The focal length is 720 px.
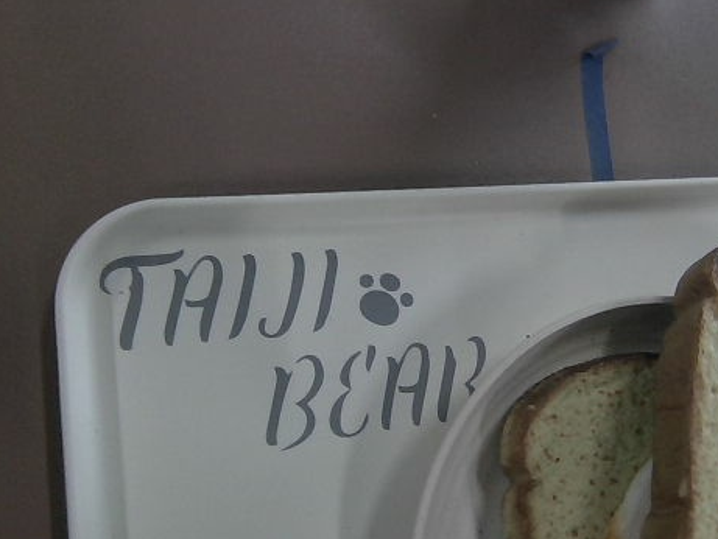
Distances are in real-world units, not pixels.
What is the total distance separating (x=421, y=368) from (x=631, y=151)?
132 millimetres

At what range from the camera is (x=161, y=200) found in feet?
0.81

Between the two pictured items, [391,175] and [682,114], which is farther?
[682,114]

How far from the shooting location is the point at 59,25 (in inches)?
10.19

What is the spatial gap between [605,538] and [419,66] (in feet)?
0.61

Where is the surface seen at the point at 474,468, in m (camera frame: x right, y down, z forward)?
(0.041, 0.070, 0.256)

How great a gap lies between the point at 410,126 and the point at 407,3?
52 mm

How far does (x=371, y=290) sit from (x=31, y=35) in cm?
14.8

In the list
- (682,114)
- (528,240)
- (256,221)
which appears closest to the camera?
(256,221)

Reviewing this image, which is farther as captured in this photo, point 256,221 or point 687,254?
point 687,254

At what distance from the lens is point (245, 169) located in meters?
0.26

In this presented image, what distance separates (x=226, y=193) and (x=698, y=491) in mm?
182

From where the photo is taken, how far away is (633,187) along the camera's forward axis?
0.950 ft

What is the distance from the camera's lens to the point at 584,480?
0.796ft

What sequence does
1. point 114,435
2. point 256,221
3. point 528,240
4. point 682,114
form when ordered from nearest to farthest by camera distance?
1. point 114,435
2. point 256,221
3. point 528,240
4. point 682,114

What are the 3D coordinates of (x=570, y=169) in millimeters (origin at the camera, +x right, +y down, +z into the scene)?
(87, -41, 295)

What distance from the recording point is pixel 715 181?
0.978 feet

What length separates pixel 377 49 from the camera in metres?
0.28

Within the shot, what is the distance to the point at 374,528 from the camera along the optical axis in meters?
0.25

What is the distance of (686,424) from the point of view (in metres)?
0.22

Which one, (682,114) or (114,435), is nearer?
(114,435)

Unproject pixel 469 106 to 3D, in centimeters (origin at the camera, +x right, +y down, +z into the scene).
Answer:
(4.4, -6.5, 28.9)

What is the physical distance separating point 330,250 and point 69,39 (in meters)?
0.12
